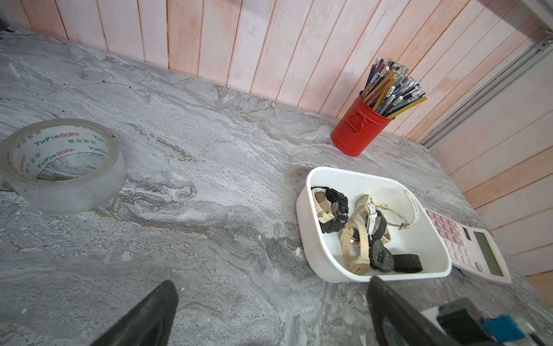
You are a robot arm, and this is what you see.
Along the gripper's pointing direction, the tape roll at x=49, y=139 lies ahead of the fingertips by 15.7 centimeters.
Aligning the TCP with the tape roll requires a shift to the left.
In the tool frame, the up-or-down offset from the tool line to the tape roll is 2.3 centimeters up.
